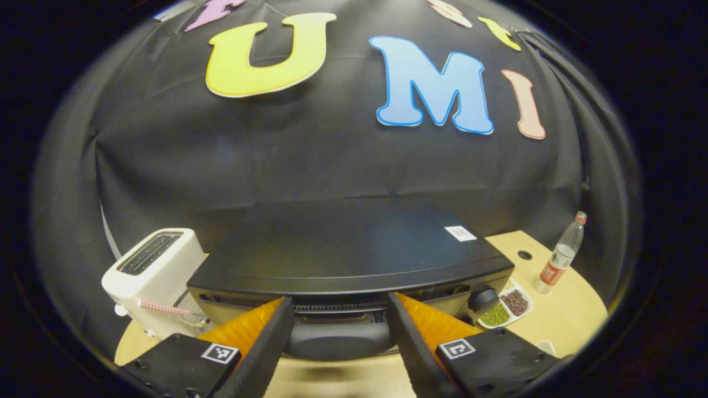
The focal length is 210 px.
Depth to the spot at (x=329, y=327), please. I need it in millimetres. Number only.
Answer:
120
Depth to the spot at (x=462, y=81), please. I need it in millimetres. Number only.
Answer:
403
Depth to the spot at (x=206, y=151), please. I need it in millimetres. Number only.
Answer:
368
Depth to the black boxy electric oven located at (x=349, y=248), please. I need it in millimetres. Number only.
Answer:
204
